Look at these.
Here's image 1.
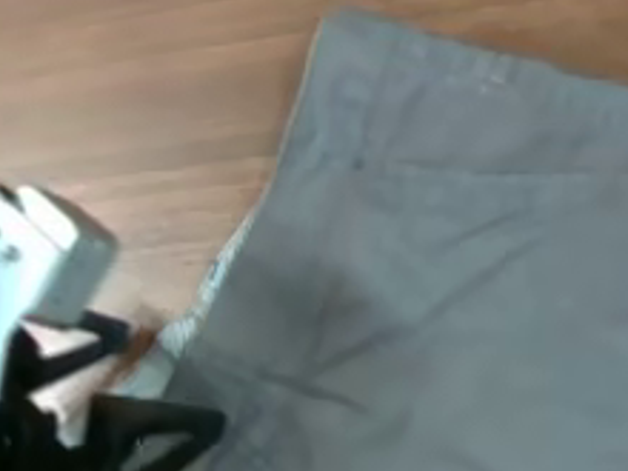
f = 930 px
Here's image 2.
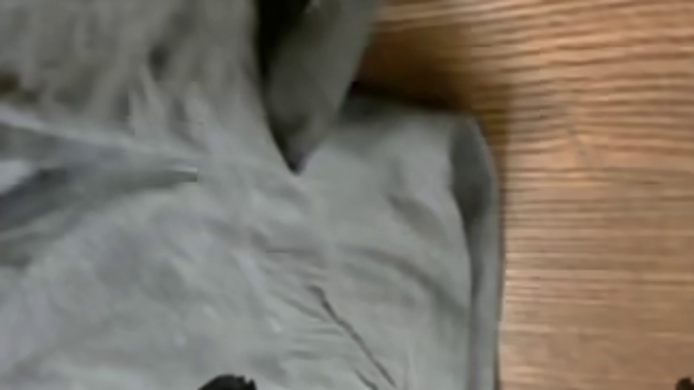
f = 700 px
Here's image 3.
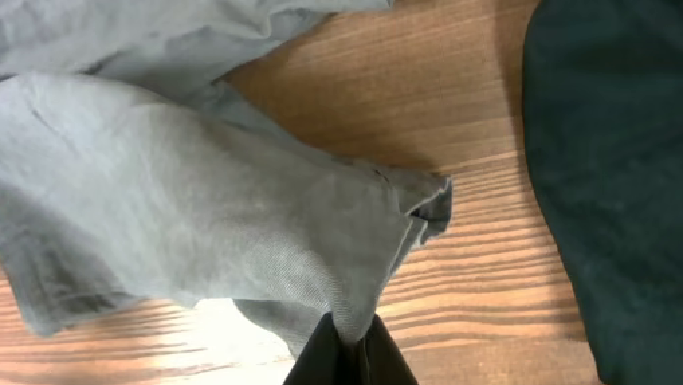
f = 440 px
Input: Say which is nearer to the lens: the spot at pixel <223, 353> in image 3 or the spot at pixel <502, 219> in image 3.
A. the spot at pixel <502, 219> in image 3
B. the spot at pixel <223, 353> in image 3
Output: A
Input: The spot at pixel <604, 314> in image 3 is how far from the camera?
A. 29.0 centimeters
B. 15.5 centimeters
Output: A
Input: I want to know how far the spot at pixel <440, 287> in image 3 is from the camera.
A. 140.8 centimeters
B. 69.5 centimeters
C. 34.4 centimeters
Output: C
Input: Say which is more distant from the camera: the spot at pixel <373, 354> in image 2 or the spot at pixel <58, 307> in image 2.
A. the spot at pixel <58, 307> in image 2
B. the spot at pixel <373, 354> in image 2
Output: A
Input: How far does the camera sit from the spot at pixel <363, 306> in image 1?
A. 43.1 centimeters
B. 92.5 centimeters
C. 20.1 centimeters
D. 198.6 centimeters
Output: A
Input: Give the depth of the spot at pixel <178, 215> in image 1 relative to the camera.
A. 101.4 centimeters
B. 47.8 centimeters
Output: B
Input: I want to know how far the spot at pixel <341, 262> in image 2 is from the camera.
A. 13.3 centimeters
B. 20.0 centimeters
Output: B
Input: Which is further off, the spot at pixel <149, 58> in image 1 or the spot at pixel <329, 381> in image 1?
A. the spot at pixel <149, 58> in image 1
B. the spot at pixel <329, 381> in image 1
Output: A
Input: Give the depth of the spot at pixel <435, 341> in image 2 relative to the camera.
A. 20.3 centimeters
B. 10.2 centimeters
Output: A
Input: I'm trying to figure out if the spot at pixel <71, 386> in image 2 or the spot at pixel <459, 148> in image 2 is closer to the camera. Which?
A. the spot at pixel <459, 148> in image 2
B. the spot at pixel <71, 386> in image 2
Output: A
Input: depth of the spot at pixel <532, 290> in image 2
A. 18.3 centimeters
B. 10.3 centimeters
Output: A
